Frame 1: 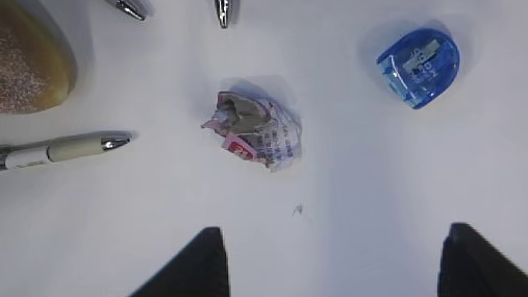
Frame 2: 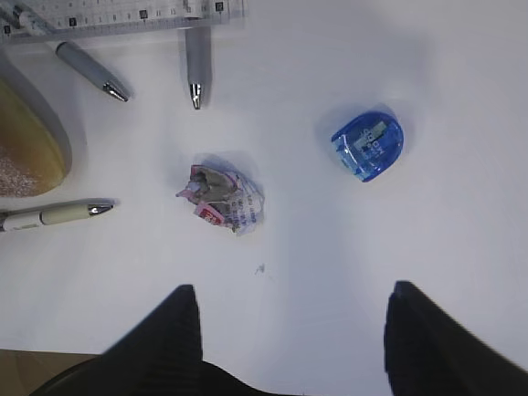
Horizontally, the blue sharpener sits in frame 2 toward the right.
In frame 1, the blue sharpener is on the right.
